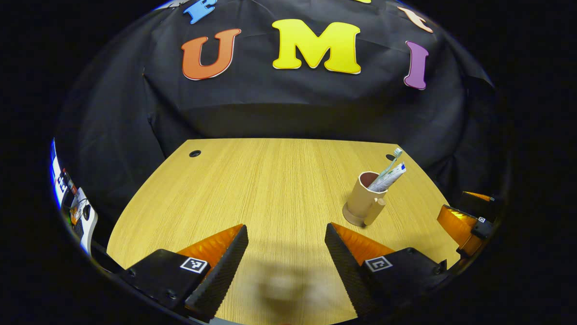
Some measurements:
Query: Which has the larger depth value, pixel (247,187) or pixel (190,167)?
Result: pixel (190,167)
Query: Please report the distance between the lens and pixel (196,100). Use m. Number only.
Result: 0.553
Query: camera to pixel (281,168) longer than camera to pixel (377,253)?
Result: yes
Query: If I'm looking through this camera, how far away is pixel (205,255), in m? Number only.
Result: 0.077
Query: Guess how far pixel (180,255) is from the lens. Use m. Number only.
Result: 0.063
